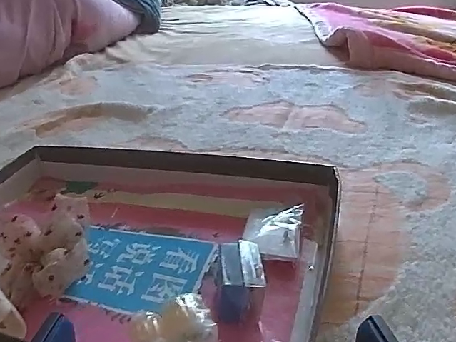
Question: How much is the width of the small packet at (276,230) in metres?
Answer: Around 0.040 m.

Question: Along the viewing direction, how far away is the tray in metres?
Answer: Around 0.387 m.

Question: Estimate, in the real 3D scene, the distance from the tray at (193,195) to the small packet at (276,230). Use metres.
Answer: Around 0.103 m.

